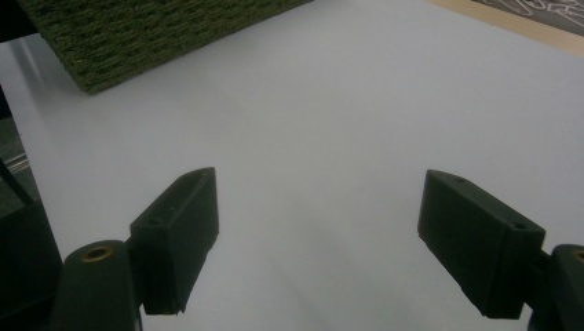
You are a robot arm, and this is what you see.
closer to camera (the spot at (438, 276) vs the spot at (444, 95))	The spot at (438, 276)
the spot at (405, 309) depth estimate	7 in
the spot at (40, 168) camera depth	10 in
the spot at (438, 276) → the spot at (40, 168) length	13 in
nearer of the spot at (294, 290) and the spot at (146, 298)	The spot at (146, 298)
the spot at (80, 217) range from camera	9 in
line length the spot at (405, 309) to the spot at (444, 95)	8 in
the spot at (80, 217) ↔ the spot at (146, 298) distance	8 in
